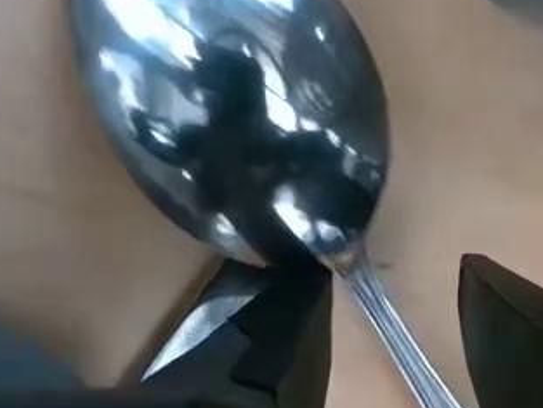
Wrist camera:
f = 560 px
Prompt: farther from camera: the surface at (x=441, y=223) than the surface at (x=139, y=167)? True or false?
Response: true

Prompt: Where in the image can you see the spoon?
Response: (x=228, y=98)

Prompt: Which one's nearer, the surface at (x=529, y=21) or the surface at (x=434, y=308)?
Response: surface at (x=529, y=21)

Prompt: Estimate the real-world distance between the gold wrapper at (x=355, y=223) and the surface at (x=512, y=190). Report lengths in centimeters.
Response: not in the image

